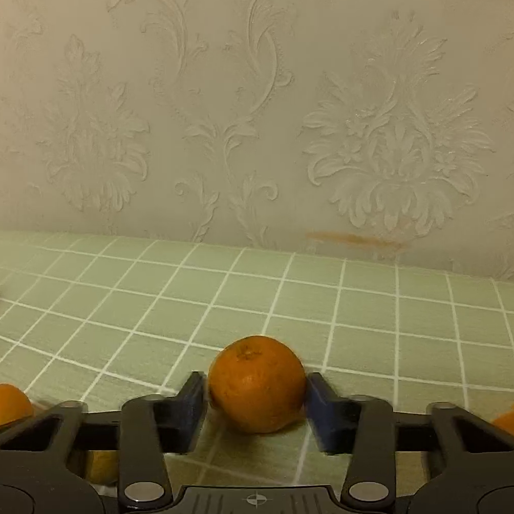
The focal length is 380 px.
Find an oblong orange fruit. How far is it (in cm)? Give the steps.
Location: (255, 378)
Edge pixels: (219, 407), (299, 361)
Span in the image = √((299 − 219)² + (407 − 361)²) = 92 px
Actual span ≈ 3.5 cm
Distance = focal length × actual span ÷ span in the image = 380 × 3.5 ÷ 92 = 14.5 cm
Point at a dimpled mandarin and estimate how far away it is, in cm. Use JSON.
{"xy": [2, 403], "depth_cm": 13.9}
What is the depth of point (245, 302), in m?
0.240
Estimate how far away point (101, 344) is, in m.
0.213
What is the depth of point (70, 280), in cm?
27.0
